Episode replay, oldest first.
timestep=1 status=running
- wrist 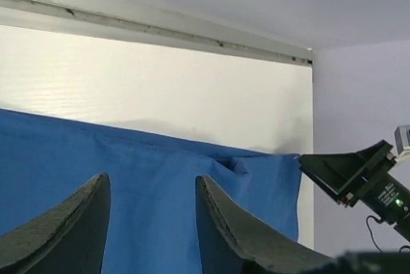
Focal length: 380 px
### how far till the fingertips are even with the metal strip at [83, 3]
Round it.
about 9 inches

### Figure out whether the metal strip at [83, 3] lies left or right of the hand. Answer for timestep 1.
left

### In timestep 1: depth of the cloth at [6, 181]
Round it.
about 10 inches

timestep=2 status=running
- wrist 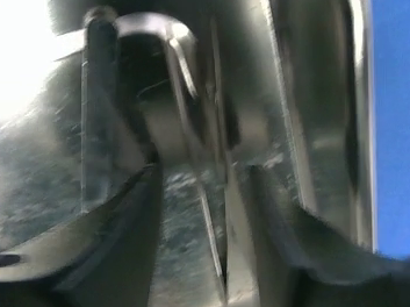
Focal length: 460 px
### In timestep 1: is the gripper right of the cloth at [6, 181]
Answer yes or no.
yes

